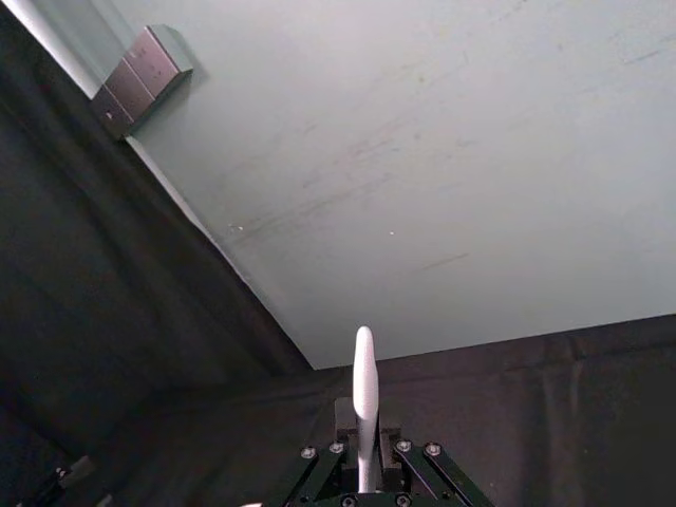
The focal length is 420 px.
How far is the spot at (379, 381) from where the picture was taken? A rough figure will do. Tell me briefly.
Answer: Looks like 49 cm.
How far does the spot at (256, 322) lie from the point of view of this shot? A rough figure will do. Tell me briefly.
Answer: Depth: 101 cm.
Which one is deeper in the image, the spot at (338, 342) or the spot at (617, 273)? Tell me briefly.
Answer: The spot at (338, 342) lies farther out.
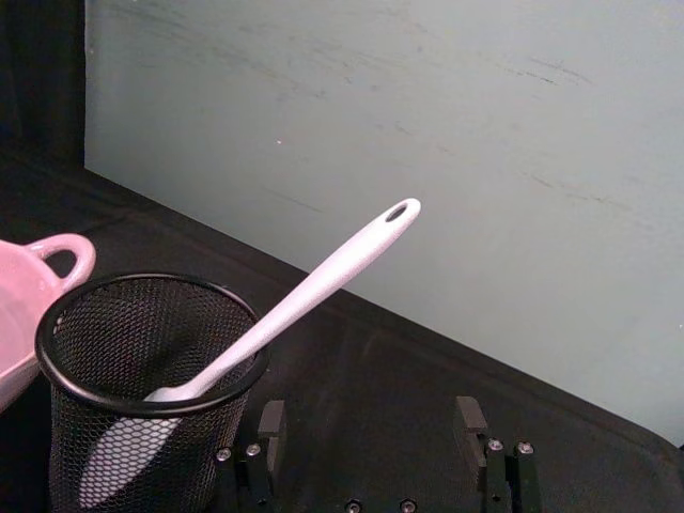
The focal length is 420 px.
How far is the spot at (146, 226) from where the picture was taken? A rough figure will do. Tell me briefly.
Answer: Looks like 43 cm.
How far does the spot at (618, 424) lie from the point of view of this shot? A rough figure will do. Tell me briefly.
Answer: Depth: 39 cm.
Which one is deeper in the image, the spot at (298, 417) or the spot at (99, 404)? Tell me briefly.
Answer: The spot at (298, 417) lies farther out.
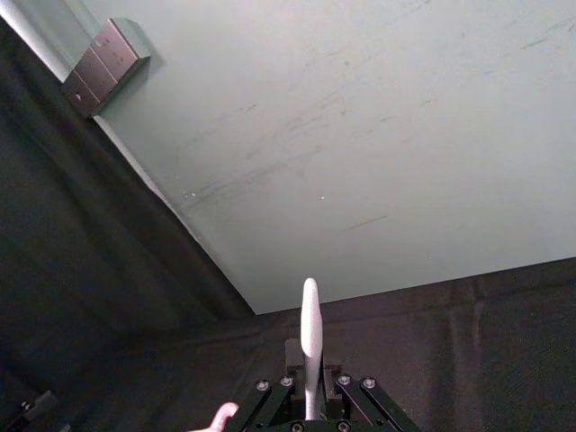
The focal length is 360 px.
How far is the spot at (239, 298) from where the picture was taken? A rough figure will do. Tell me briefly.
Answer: Looks like 105 cm.
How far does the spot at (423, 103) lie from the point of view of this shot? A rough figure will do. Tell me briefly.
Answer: Depth: 60 cm.
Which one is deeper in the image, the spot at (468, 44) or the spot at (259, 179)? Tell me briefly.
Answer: The spot at (259, 179) lies farther out.
